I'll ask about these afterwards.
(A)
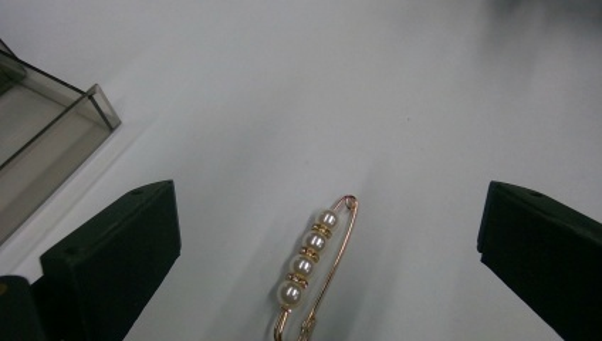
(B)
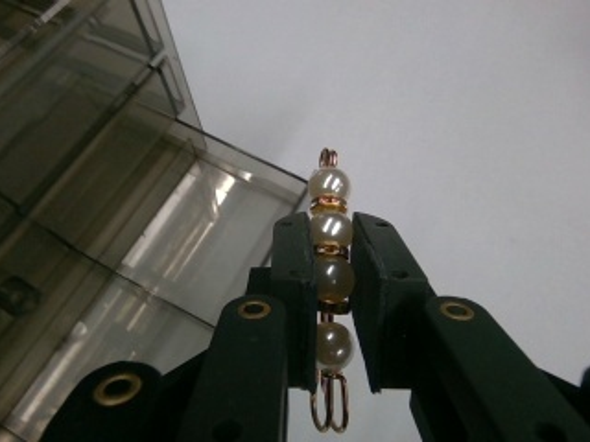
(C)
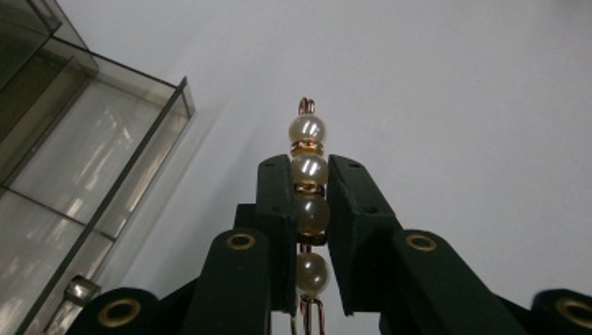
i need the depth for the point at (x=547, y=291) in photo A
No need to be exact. The camera is 0.07 meters from the point at (x=547, y=291) in photo A.
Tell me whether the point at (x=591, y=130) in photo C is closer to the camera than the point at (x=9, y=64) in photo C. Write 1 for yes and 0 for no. 0
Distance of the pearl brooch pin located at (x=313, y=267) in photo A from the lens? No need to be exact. About 0.14 meters.
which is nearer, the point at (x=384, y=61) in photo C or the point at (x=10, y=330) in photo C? The point at (x=10, y=330) in photo C is nearer the lens.
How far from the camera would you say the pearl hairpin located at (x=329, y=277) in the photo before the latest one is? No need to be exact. Roughly 0.09 meters from the viewpoint.
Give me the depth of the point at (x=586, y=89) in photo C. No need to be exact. Estimated at 0.22 meters.
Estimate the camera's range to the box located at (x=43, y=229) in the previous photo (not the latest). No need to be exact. Estimated at 0.14 meters.
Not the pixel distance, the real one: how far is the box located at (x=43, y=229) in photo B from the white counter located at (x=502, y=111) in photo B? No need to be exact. Around 0.24 meters, point to point.
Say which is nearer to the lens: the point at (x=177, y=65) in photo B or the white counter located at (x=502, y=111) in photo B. Pretty sure it's the point at (x=177, y=65) in photo B.
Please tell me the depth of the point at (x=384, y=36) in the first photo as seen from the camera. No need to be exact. It's about 0.23 meters away.
